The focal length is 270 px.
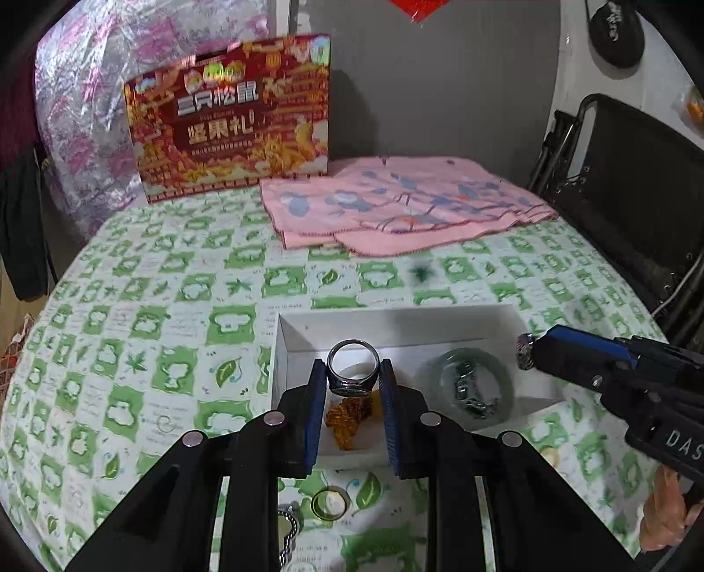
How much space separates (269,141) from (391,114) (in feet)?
1.150

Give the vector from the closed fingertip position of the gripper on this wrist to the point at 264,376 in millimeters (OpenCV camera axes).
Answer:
(-65, 22, 56)

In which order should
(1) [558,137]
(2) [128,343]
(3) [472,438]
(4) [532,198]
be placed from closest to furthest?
1. (3) [472,438]
2. (2) [128,343]
3. (4) [532,198]
4. (1) [558,137]

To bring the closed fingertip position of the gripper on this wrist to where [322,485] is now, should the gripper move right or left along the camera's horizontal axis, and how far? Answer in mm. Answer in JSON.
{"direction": "left", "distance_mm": 18}

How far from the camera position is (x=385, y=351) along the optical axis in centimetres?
20.9

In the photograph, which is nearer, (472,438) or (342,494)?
(472,438)

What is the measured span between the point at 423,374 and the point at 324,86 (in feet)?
1.461

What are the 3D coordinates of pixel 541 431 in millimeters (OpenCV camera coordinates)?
(148, 103, 156)

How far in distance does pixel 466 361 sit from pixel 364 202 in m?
0.266

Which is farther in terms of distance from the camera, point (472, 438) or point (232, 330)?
point (232, 330)

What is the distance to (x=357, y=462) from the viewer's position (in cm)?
12.9

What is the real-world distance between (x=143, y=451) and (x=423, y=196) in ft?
1.564

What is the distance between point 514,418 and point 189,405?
24.2cm

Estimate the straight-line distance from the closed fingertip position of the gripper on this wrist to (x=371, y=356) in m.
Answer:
0.075

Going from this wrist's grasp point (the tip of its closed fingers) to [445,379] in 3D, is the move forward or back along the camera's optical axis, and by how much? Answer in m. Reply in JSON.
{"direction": "forward", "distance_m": 0.056}

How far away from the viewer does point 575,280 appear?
0.296 meters

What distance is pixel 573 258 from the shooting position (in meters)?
0.339

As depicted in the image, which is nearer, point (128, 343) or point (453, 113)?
point (128, 343)

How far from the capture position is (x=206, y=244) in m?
0.306

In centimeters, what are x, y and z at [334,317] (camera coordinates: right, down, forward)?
(-1.3, 1.2, 18.2)

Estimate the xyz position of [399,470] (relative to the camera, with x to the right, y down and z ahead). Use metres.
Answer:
(0.013, 0.049, 0.065)

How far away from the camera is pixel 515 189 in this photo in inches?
19.98

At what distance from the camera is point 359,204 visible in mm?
361

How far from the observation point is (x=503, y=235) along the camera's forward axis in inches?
14.20

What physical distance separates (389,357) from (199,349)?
15.5 centimetres

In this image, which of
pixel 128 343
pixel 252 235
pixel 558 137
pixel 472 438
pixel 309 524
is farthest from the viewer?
pixel 558 137

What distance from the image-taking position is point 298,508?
0.123 meters
